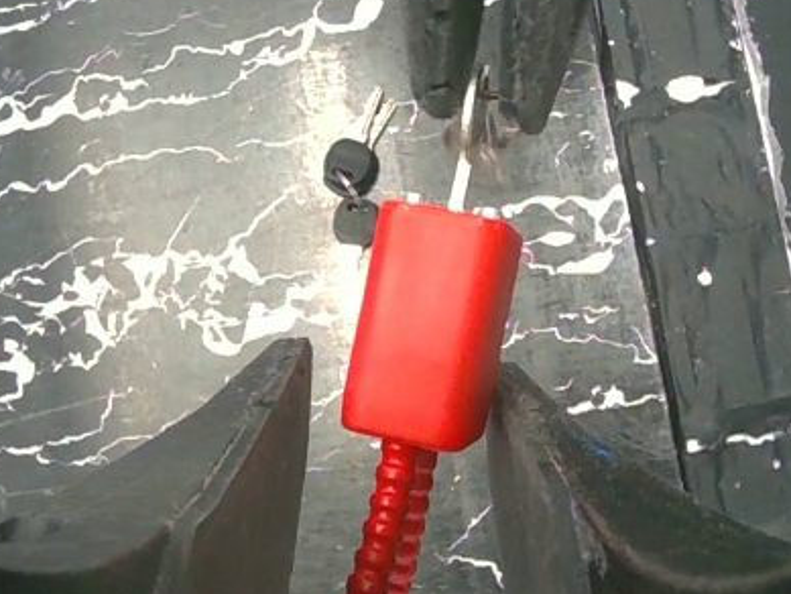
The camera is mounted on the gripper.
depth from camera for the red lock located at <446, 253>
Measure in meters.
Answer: Approximately 0.111 meters.
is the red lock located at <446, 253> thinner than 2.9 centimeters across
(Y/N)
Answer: Y
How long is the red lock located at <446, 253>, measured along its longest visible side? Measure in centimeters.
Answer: Around 2.9 centimeters long.
